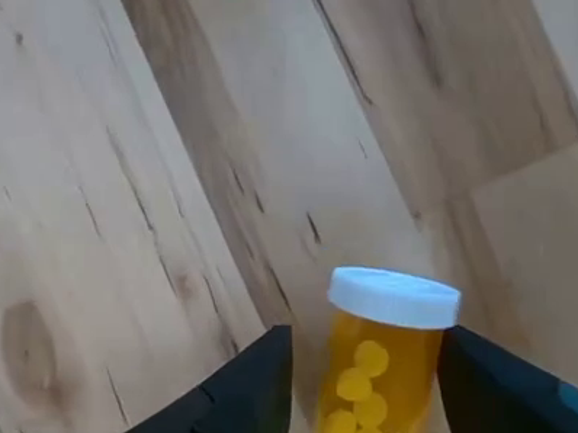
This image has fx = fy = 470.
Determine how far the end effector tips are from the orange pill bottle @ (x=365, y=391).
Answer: Roughly 1.8 centimeters.
